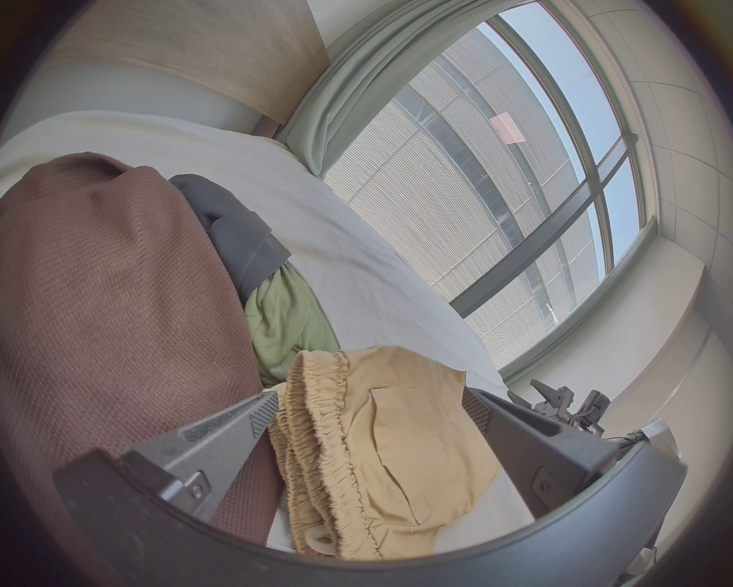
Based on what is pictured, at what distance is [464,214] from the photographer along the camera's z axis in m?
1.18

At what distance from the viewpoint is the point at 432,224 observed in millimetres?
1194

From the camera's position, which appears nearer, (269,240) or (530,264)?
(269,240)

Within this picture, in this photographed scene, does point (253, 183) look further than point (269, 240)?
Yes

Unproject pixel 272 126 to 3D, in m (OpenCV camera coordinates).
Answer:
(-0.425, -0.767, 0.676)

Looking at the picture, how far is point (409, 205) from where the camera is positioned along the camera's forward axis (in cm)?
114.6

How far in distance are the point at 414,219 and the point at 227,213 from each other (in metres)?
1.18

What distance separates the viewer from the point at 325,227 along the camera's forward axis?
1.483 ft

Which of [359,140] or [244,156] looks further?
[359,140]

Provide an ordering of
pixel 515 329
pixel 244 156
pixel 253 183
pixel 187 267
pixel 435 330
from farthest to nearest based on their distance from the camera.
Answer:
pixel 515 329, pixel 435 330, pixel 244 156, pixel 253 183, pixel 187 267

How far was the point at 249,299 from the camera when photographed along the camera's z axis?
0.460 feet

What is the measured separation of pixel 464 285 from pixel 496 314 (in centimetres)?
41.1

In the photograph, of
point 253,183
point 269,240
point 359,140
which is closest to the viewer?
point 269,240

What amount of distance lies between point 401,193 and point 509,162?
2.474 ft

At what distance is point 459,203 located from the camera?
3.676 ft

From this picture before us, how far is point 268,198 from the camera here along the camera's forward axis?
0.32 metres

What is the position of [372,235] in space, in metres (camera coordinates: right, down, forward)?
(0.029, -0.251, 0.820)

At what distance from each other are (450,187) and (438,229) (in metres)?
0.28

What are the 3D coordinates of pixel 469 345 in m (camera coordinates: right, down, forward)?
(0.527, 0.257, 0.916)

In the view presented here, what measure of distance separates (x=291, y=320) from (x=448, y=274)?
1.44 metres

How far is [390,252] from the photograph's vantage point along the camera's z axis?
0.85 metres

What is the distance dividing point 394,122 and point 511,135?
0.75 meters

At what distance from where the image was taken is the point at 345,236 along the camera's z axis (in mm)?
516
